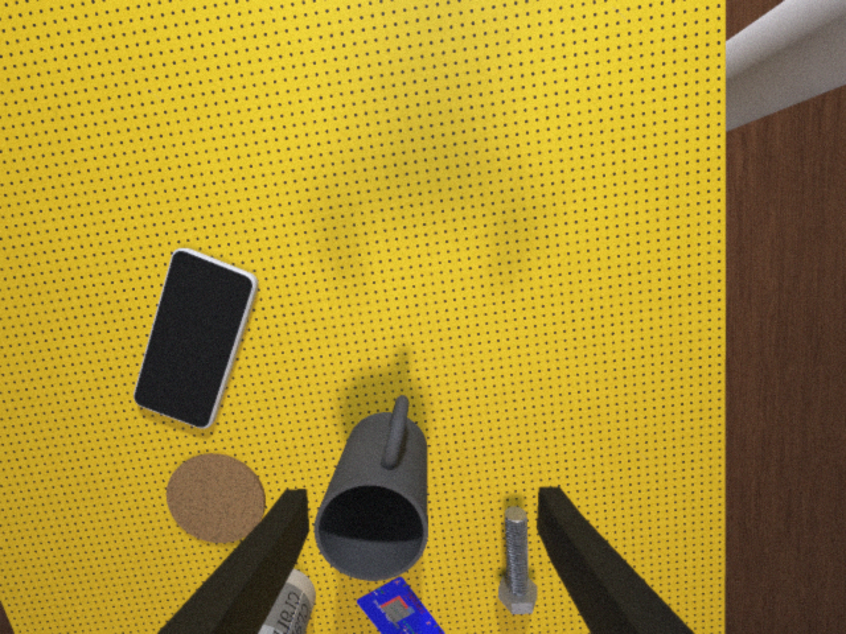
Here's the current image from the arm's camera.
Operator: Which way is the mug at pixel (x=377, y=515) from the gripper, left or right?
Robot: Left!
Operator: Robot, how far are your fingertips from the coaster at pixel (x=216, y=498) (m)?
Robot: About 0.282 m.
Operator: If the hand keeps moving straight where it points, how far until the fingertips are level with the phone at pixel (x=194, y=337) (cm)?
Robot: 16.3 cm from the fingertips.
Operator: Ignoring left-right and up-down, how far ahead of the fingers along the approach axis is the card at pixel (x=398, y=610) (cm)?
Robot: It's 17.6 cm.
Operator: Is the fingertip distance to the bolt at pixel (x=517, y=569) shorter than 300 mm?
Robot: yes
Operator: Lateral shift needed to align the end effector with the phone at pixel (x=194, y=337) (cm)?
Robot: It's 19.0 cm left.
